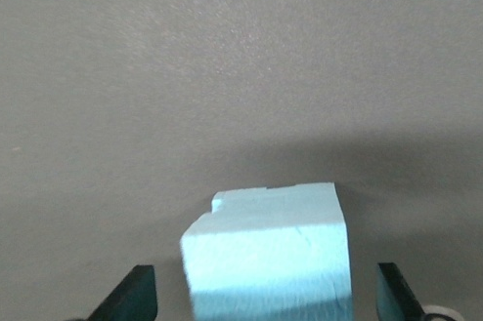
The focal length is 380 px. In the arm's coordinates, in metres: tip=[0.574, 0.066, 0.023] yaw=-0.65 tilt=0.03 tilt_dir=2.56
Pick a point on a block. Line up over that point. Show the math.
Block: at (265, 258)
Where the gripper would land: (267, 288)
Error right in the image ≈ 0.003 m
Error up in the image ≈ 0.027 m
Image right, in the arm's axes = (cos(yaw), sin(yaw)) = (cos(-0.65), sin(-0.65)) = (0.796, -0.605)
Image up, in the arm's axes = (-sin(yaw), cos(yaw)) = (0.605, 0.796)
Move = error right * image right + error up * image up = 0.003 * (0.796, -0.605) + 0.027 * (0.605, 0.796) = (0.019, 0.020) m
New position = tip + move = (0.574, 0.066) + (0.019, 0.020) = (0.593, 0.086) m
Distance to move = sqrt(0.019^2 + 0.020^2) = 0.028 m
Lined up already (within 0.02 m)? 0.028 >= 0.02, so no
